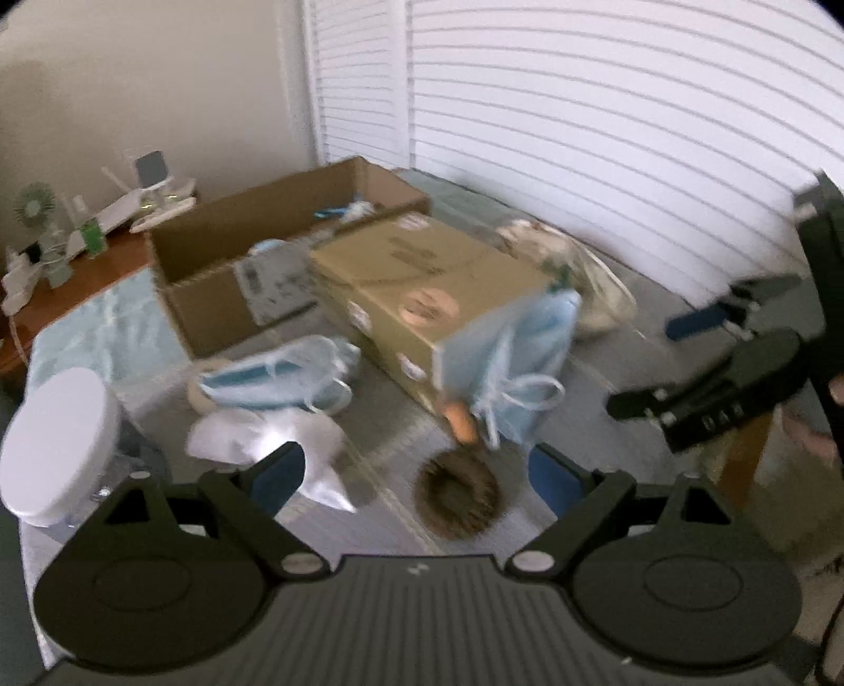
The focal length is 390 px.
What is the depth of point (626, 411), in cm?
20.2
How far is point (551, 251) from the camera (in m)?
0.258
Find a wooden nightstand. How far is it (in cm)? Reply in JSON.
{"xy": [124, 256], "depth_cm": 53.0}
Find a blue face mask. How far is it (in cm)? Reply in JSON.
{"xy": [520, 387], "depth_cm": 18.5}
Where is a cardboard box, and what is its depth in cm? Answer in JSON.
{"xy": [426, 298], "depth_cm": 20.7}
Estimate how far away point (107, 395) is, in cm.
15.5
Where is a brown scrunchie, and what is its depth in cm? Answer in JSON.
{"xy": [458, 465], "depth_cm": 18.8}
